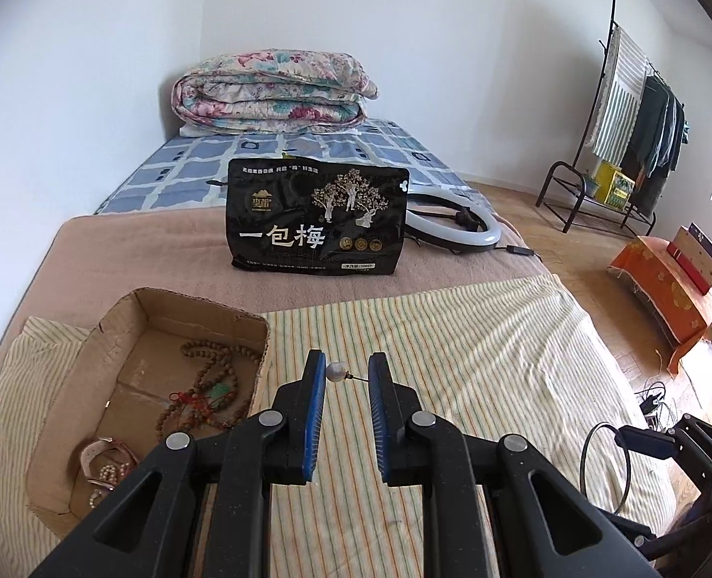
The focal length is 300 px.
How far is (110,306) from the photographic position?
0.306 meters

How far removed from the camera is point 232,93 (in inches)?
32.54

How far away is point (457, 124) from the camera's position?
1549 mm

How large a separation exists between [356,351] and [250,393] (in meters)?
0.126

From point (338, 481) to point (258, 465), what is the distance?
204mm

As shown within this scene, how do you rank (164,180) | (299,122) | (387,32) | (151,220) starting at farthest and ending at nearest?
(387,32), (299,122), (164,180), (151,220)

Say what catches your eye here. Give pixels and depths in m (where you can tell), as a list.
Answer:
- watch (98, 458)
- striped bed cover (467, 347): 0.354 m
- cardboard box (113, 406): 0.213 m
- small pearl stud (336, 371): 0.145 m

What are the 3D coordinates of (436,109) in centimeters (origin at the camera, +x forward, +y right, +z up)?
(146.6, 46.5, 101.8)

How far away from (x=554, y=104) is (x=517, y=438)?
2.313 meters

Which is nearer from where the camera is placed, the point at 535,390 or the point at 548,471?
the point at 548,471

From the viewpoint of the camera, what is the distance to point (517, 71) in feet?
4.290

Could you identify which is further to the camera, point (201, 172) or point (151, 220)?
point (201, 172)

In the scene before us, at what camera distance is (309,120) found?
0.979 m

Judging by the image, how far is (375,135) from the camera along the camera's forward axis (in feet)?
3.736

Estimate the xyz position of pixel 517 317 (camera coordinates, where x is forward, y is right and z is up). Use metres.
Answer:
(0.408, 0.242, -0.043)

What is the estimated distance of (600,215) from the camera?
199.8 centimetres

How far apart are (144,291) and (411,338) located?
30.6 centimetres

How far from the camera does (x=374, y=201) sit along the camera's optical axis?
38.8 cm
